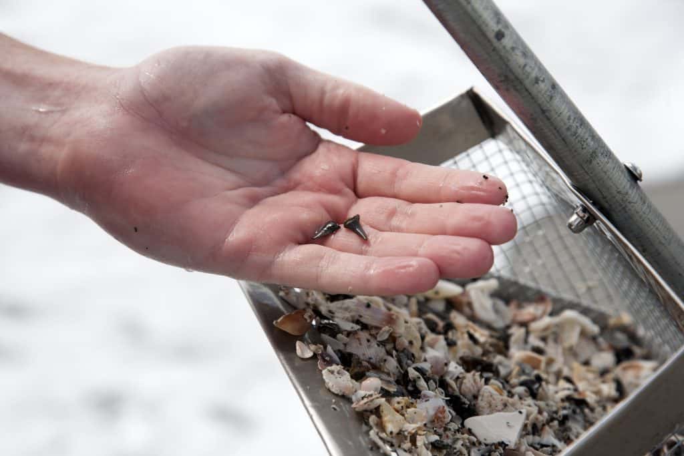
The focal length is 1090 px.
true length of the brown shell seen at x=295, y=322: 1.8 cm.
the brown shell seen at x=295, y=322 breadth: 1.1 cm.
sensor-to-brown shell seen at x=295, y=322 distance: 50.3 cm.
